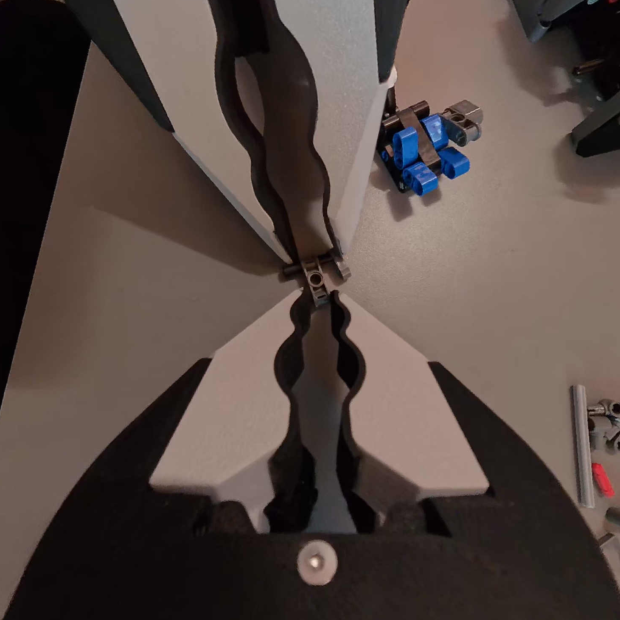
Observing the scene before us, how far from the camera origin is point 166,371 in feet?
0.486

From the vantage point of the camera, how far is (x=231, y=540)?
5.0 centimetres

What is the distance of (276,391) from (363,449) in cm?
2.6

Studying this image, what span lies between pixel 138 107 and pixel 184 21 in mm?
81

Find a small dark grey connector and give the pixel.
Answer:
(316,281)

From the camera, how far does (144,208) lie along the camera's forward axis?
15.7 centimetres

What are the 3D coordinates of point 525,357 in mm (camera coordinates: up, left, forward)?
(-23, -104, 161)

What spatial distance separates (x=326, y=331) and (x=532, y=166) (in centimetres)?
13.5

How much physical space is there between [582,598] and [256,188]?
12.9 cm

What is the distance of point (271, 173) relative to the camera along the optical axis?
164 mm

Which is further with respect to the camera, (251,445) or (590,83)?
(590,83)

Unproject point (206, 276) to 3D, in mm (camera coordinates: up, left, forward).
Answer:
(15, 46, 155)

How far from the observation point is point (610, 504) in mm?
154

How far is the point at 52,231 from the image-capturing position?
15.2 cm

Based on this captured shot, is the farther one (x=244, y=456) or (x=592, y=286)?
(x=592, y=286)

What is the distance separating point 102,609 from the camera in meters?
0.043

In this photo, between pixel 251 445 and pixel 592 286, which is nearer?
pixel 251 445

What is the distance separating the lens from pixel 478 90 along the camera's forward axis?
0.581 ft
